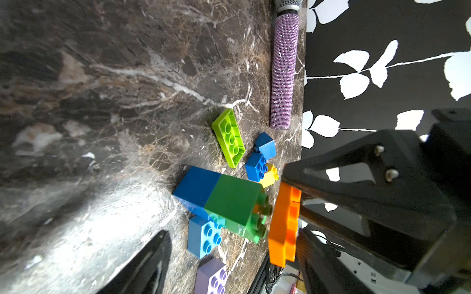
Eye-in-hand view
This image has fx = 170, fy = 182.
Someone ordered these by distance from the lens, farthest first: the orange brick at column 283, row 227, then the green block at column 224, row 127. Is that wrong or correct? wrong
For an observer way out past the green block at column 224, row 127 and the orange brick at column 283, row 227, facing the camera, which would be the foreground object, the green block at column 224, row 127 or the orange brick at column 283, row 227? the green block
